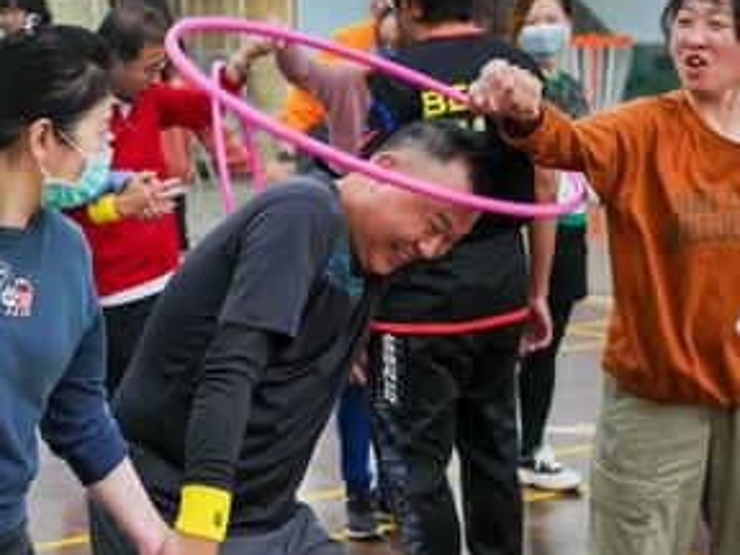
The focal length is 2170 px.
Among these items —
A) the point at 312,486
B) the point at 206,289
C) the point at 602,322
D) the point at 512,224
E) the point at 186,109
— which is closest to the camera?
the point at 206,289

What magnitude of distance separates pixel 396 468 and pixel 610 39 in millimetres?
14502

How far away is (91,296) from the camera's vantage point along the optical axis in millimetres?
3632

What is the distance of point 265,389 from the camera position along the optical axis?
12.8 ft

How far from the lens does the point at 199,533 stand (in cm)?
364

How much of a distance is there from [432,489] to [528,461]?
255 cm

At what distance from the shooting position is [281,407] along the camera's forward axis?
3.92 meters

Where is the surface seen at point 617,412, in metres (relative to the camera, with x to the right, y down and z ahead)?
(0.52, 0.28, 4.53)

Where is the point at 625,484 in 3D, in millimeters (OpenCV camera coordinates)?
(527, 426, 4478)

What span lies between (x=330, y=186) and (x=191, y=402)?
0.46m

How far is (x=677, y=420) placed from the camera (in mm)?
4458

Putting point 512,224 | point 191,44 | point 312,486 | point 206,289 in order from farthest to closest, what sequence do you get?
point 191,44, point 312,486, point 512,224, point 206,289

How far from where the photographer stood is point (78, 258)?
3.58 metres

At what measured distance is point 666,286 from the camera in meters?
4.40

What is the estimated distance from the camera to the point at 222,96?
14.0 ft

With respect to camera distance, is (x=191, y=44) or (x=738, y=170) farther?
(x=191, y=44)

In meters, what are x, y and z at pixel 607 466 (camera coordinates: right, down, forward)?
(0.50, 0.39, 4.54)

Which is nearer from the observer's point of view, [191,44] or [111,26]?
[111,26]

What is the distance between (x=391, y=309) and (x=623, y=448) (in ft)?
4.72

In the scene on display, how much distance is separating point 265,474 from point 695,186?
3.55 ft

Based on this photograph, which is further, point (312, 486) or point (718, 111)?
point (312, 486)

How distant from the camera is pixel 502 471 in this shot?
240 inches

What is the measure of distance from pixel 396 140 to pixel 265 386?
52cm
